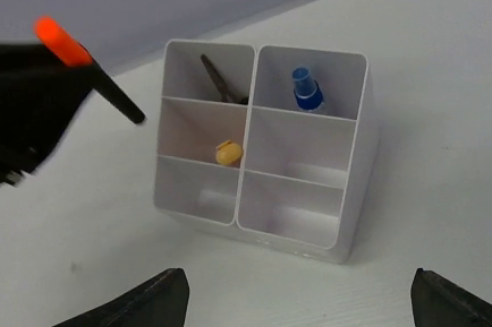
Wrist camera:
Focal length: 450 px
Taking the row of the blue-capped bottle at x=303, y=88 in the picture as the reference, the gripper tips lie below it.
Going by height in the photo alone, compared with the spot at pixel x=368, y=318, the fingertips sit higher.
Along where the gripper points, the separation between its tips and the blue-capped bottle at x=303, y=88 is 236 millimeters.
